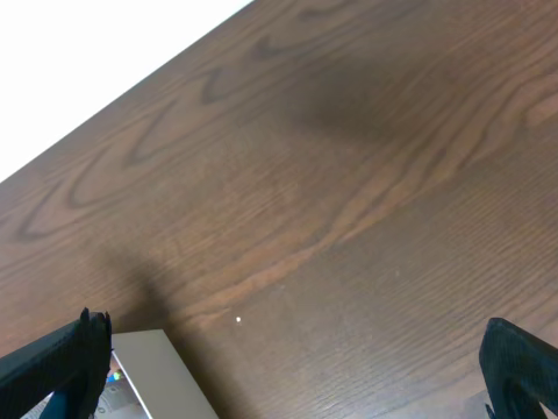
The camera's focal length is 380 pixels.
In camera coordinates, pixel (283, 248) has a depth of seventeen inches.
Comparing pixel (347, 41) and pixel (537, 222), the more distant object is pixel (347, 41).
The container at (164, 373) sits fifteen inches from the camera.
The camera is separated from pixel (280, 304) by sixteen inches.
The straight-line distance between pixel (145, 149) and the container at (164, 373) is eleven inches.
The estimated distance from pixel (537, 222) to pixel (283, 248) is ten inches.
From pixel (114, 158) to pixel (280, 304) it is twelve inches.
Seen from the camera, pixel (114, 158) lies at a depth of twenty-one inches.
